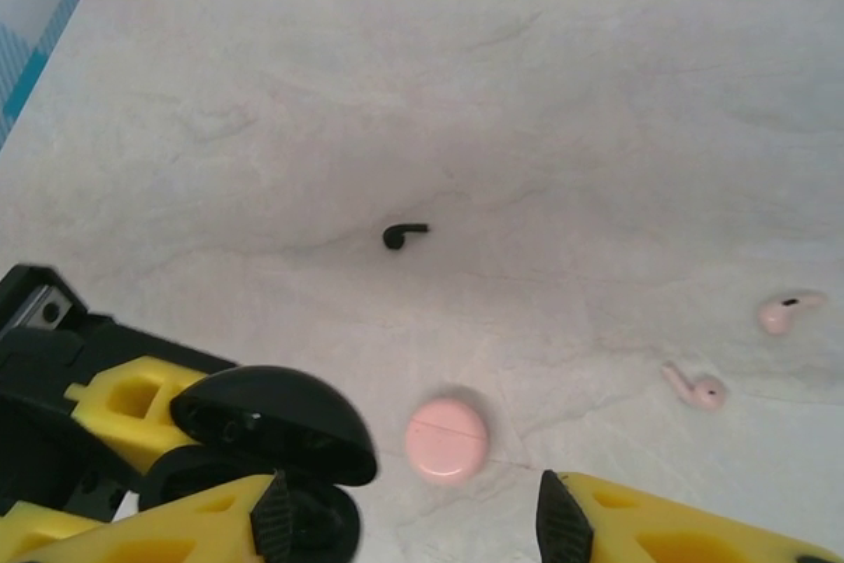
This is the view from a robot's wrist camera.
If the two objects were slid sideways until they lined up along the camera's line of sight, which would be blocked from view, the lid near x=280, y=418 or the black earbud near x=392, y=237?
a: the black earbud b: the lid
a

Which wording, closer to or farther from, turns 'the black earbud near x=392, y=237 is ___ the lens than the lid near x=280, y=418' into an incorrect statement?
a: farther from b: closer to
b

